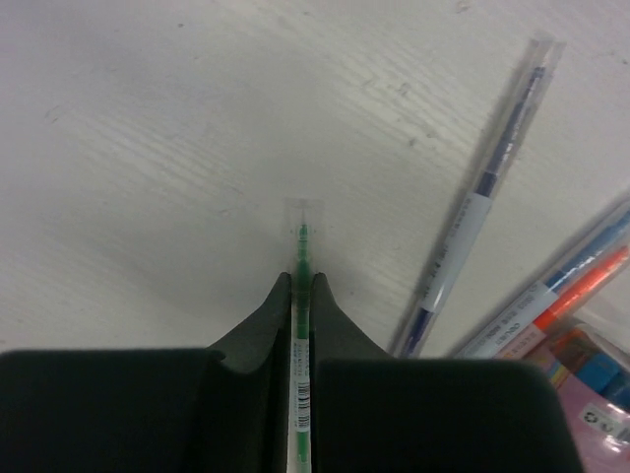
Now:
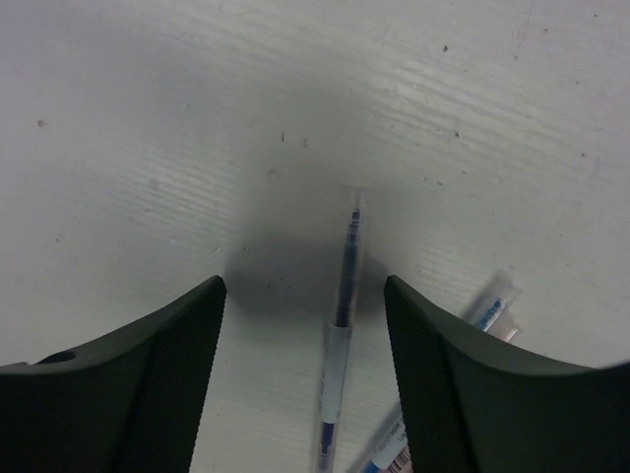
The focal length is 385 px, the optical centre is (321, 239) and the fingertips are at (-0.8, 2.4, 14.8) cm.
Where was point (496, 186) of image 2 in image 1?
out of view
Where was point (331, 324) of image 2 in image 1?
[471, 193]
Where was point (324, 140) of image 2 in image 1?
out of view
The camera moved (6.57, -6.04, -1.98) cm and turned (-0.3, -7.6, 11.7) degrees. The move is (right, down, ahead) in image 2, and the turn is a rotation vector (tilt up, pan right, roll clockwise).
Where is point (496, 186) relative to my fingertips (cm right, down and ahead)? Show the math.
Match in image 1: out of view, so can't triangulate
Estimated depth ≈ 13.8 cm
Right of the camera = (x − centre x) × depth ÷ focal length = (496 − 321) × 13.8 ÷ 385 = 6.3 cm
Down from the camera = (y − centre y) × depth ÷ focal length = (186 − 239) × 13.8 ÷ 385 = -1.9 cm
From the fingertips = (right, down, depth) − fingertips = (6.3, -1.9, 13.8) − (-0.8, 2.4, 14.8) = (7.1, -4.3, -1.0) cm
Would closing now pinch that exact spot? no
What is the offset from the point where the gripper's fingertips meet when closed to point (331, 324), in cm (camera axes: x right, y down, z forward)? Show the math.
Match in image 1: (471, 193)
Lens distortion: small
Without the rotation = (471, 193) rotated by (0.3, 7.6, -11.7) degrees = (519, 151)
Disparity in x = 519 − 331 = 188 px
Pixels from centre = 519 − 321 = 198 px
Depth = (focal length × move right − pixels from centre × move ahead) ÷ disparity = (385 × 6.57 − 198 × (-1.98)) ÷ 188 = (2529.45 − (-392.04)) ÷ 188 = 2921.49 ÷ 188 = 15.5 cm
Right of the camera = (x − centre x) × depth ÷ focal length = (331 − 321) × 15.5 ÷ 385 = 0.4 cm
Down from the camera = (y − centre y) × depth ÷ focal length = (324 − 239) × 15.5 ÷ 385 = 3.4 cm
From the fingertips = (right, down, depth) − fingertips = (0.4, 3.4, 15.5) − (-0.8, 2.4, 14.8) = (1.2, 1.0, 0.7) cm
Would closing now pinch that exact spot? maybe
